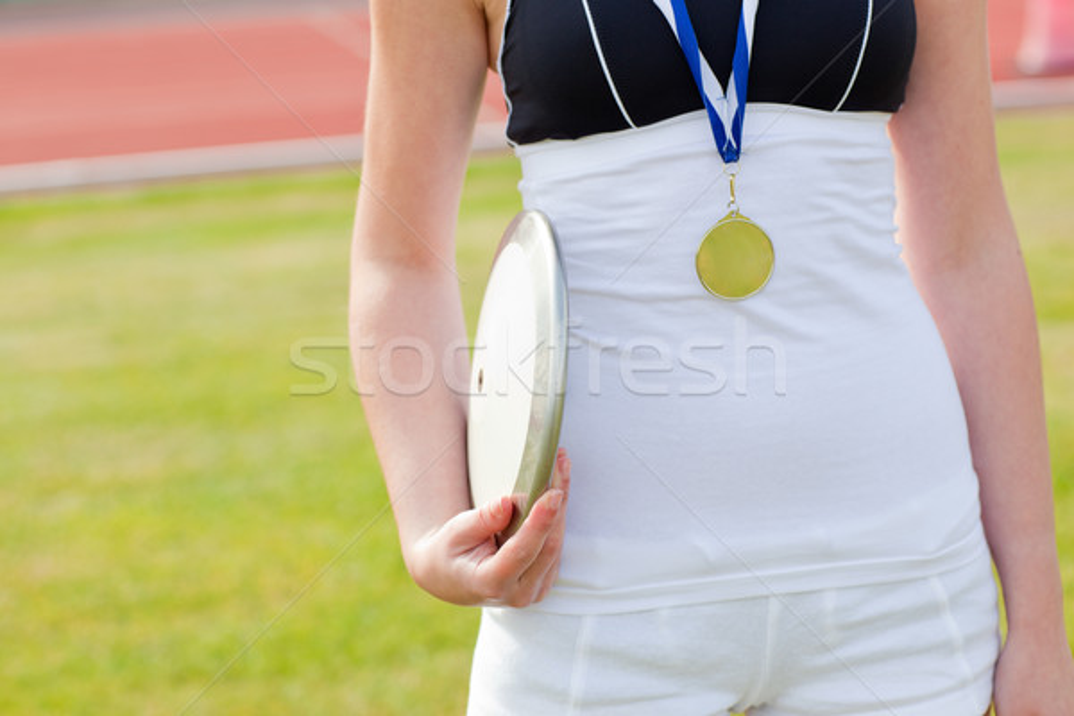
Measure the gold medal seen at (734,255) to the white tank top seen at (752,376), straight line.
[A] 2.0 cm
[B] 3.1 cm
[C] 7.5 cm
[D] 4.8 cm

C

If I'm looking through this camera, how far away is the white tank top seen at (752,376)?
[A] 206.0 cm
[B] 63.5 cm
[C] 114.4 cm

C

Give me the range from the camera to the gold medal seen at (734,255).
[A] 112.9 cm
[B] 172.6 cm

A

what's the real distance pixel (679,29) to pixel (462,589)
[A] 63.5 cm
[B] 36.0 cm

B

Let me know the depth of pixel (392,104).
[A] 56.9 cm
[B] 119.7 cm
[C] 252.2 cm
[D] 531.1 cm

B

